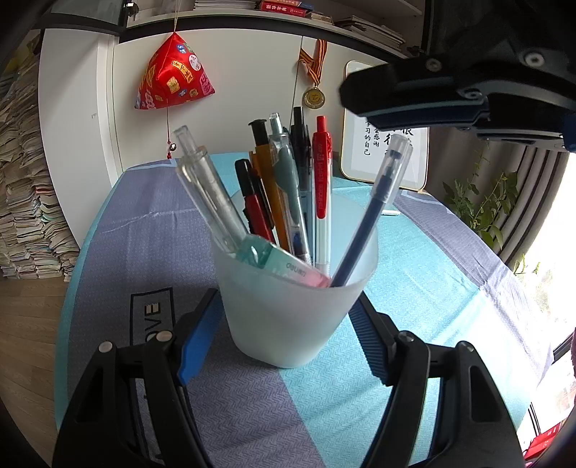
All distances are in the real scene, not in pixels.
| distance the point at column 440, row 190 to the point at column 291, row 139 | 88.2 cm |
| the point at column 461, row 143 camera distance | 58.7 cm |
| est. distance the point at column 461, row 143 to the point at column 348, row 300 | 88.4 cm |
| the point at column 348, row 300 camera depth | 8.4 cm |
| closer to camera (the point at column 440, row 190 vs the point at column 315, row 220) | the point at column 315, row 220 |
| the point at column 311, row 162 range from camera | 10.3 cm |
| the point at column 291, row 139 depth (from camera) | 10.2 cm |
| the point at column 237, row 401 camera range | 10.4 cm |
